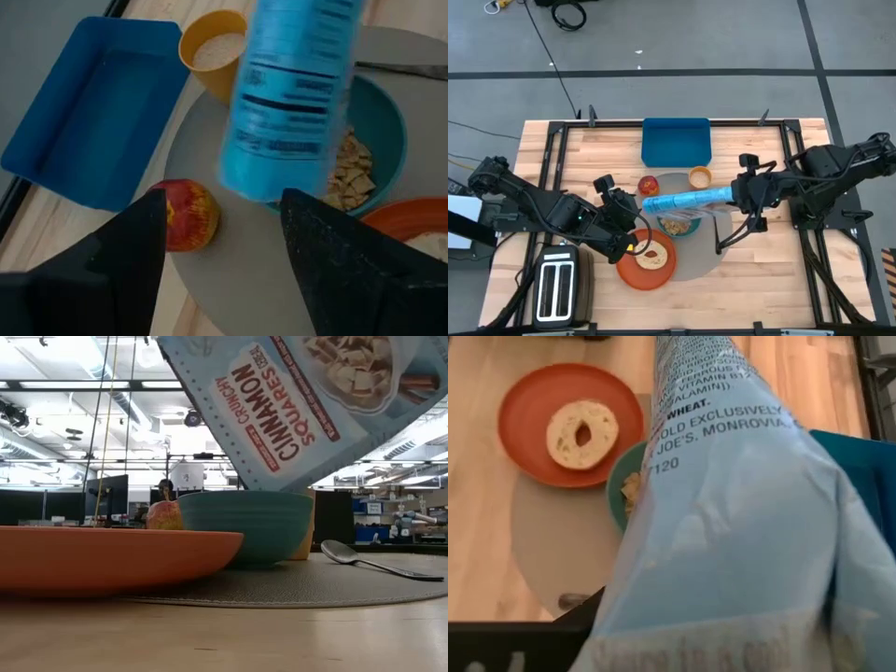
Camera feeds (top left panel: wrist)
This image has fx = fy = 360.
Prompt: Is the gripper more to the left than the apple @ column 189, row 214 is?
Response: no

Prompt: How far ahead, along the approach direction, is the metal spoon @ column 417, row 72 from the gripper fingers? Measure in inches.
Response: around 11.4 in

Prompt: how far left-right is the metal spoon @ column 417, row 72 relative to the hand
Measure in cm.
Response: right 22.5 cm

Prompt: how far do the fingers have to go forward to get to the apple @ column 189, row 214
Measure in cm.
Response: around 19.2 cm

